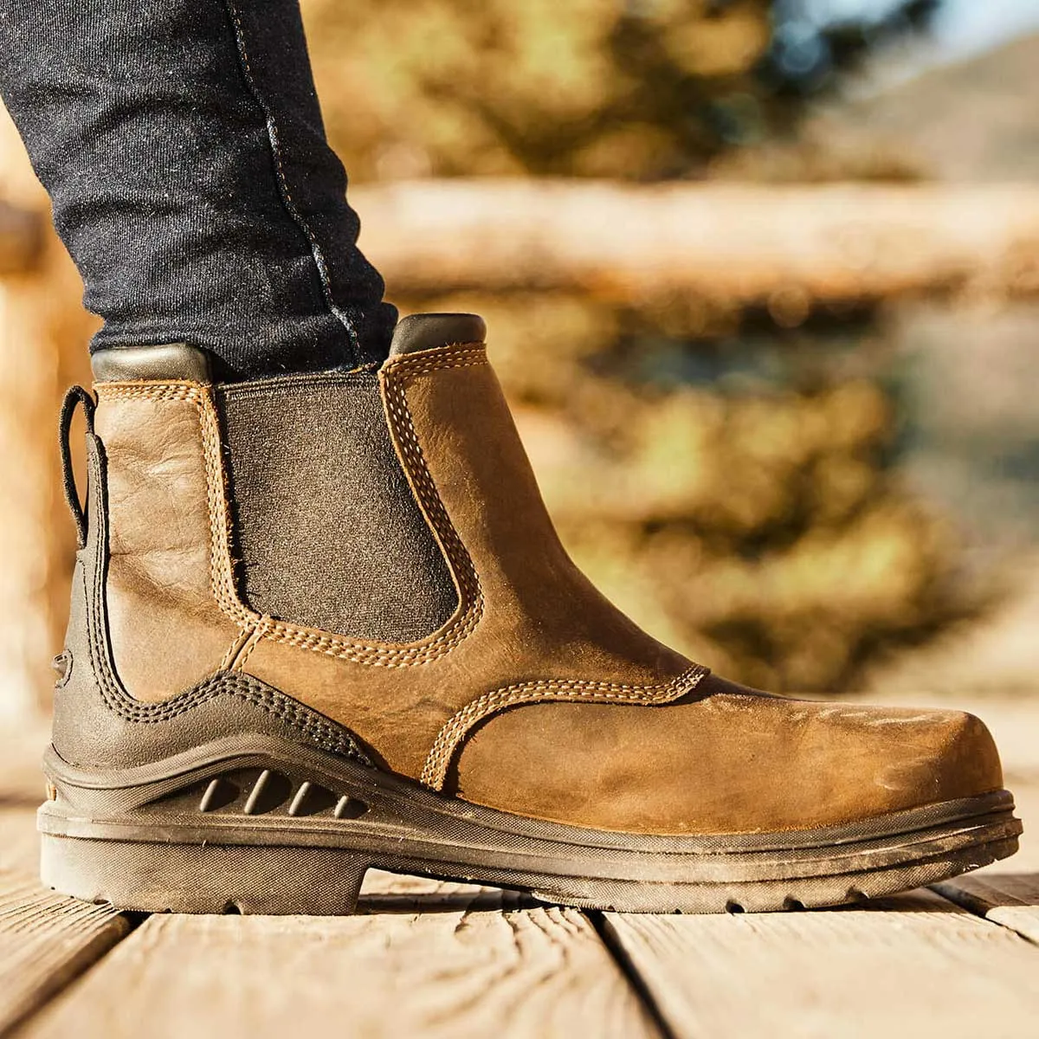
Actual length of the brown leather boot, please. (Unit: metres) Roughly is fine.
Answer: 0.30 m
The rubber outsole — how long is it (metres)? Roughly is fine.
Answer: 0.29 m
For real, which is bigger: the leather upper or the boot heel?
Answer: the leather upper
